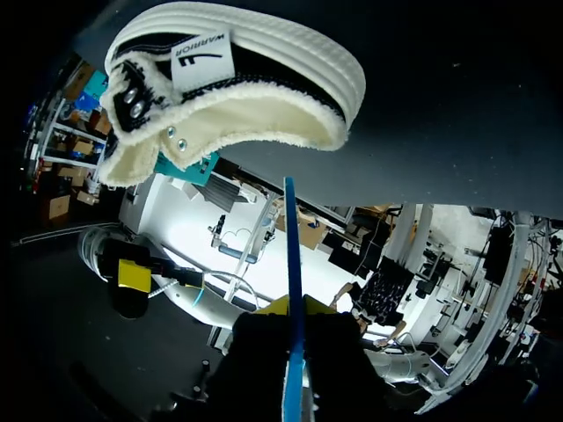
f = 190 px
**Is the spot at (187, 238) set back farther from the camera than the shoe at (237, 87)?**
yes

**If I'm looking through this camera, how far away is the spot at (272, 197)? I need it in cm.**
About 146.8 cm.

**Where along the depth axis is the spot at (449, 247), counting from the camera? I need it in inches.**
It's 95.8 in away.

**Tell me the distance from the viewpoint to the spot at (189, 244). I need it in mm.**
I'd estimate 3072 mm.

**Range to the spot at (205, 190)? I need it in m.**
Looks like 2.923 m.

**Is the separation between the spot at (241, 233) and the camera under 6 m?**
yes

